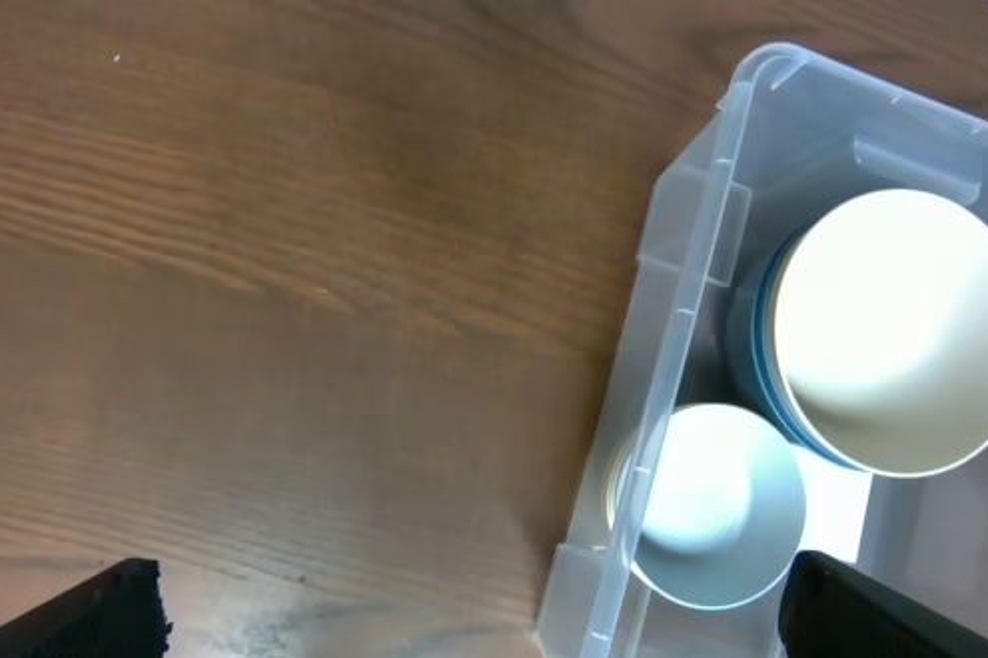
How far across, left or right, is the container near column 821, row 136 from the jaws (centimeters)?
21.9 centimeters to the right
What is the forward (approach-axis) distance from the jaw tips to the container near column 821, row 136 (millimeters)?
336 millimeters
